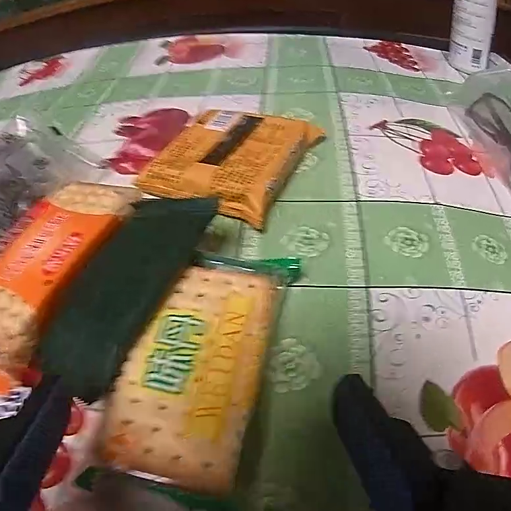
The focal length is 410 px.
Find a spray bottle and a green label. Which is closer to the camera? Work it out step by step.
Spray bottle: pixel (474, 7), depth ≈ 25.9 cm
Green label: pixel (174, 352), depth ≈ 13.7 cm
Compare the depths: 13.7 < 25.9
Closer: green label
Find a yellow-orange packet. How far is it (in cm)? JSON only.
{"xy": [230, 159], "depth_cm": 21.1}
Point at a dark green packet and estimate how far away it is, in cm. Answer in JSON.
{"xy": [124, 291], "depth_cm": 15.3}
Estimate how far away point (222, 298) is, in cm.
15.1
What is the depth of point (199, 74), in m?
0.345
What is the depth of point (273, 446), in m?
0.130
